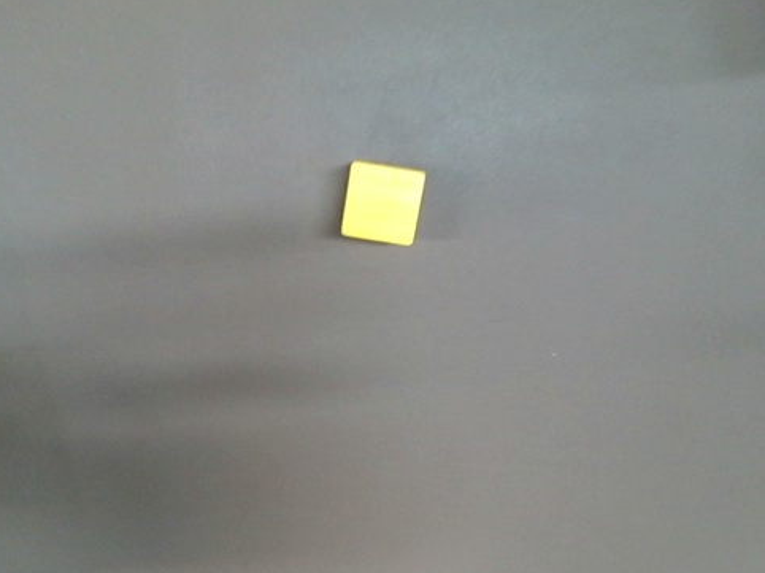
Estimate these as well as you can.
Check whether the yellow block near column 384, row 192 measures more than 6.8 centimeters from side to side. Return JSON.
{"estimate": false}
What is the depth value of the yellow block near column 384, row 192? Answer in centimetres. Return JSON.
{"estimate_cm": 41.4}
